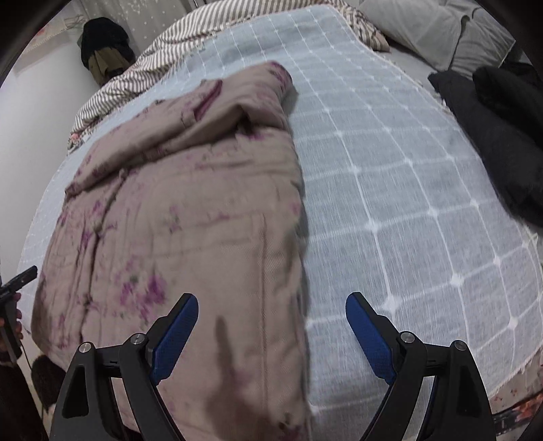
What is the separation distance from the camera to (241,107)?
0.676 ft

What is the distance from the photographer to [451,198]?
0.162 meters

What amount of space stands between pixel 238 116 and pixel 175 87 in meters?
0.613

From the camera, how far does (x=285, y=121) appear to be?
0.234 m

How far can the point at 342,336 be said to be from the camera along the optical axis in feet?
0.462

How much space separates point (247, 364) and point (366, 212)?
16.1 cm

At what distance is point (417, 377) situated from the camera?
0.046 m

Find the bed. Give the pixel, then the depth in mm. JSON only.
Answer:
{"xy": [407, 189], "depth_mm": 180}

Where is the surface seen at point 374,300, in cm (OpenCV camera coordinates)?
(8.0, 4.9, 14.7)

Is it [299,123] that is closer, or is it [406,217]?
[406,217]

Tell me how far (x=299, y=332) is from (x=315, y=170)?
0.163m

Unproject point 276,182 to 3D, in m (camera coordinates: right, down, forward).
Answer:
(0.003, -0.049, 0.182)

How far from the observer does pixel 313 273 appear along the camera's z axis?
6.65 inches

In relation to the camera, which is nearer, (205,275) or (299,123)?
(205,275)

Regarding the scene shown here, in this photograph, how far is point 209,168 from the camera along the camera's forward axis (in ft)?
0.681

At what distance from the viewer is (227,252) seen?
156mm

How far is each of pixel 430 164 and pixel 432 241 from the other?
0.107m

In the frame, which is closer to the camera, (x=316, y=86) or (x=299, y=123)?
(x=299, y=123)
